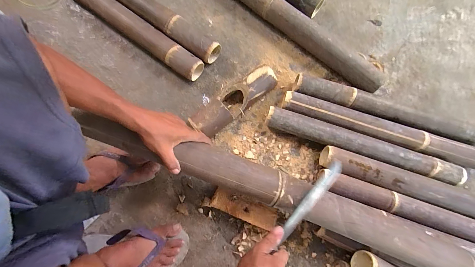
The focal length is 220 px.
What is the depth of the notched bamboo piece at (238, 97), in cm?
63.3
